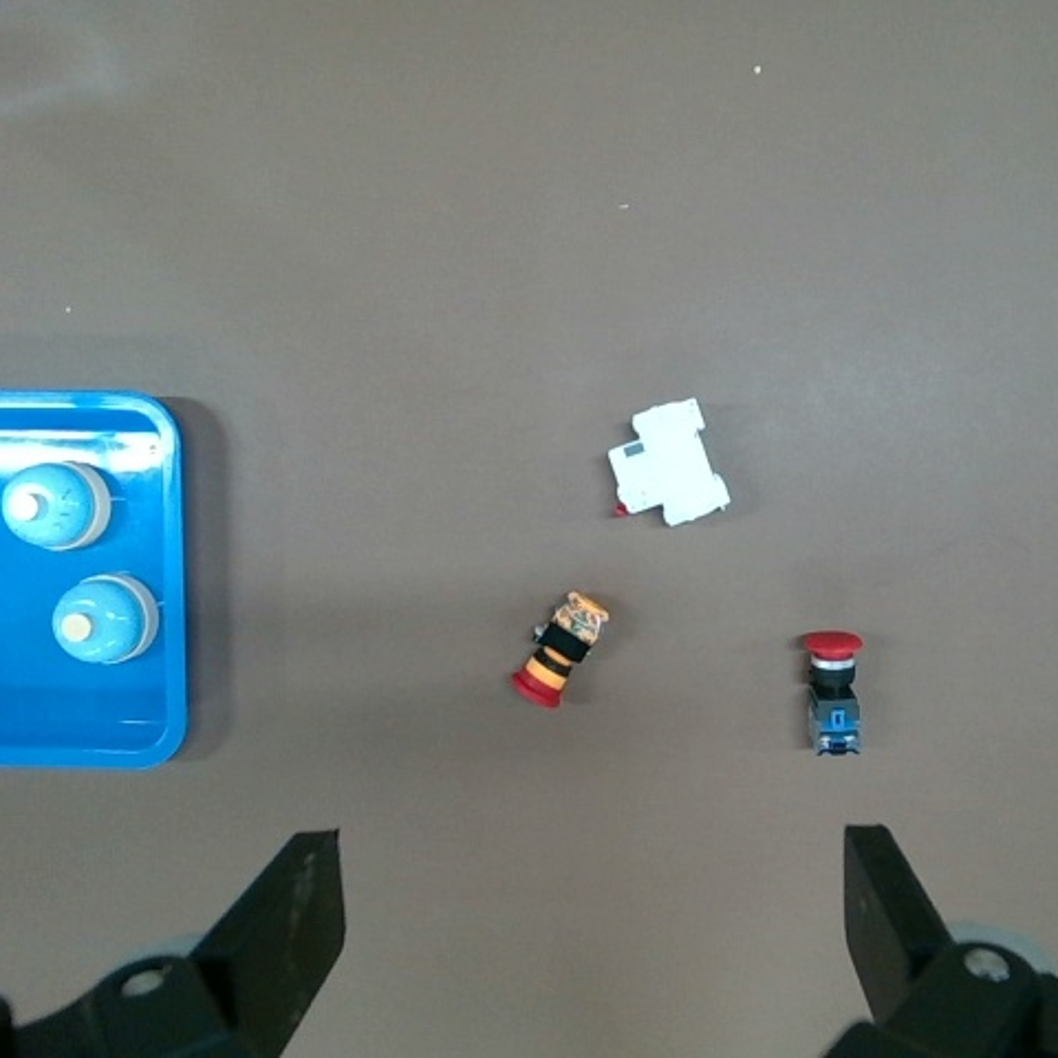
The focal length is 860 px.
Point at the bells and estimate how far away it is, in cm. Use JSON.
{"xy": [54, 510], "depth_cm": 57.7}
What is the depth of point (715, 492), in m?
0.560
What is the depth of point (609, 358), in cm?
59.2
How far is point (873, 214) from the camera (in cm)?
57.8
